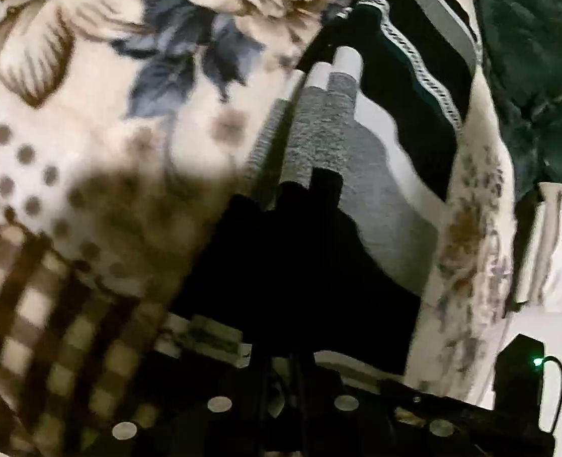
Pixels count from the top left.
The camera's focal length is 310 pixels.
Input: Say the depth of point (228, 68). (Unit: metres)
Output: about 0.173 m
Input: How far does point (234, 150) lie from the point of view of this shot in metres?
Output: about 0.177 m
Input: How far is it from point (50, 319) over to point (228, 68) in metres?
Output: about 0.173 m
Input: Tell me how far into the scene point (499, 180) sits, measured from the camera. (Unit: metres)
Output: about 0.469 m
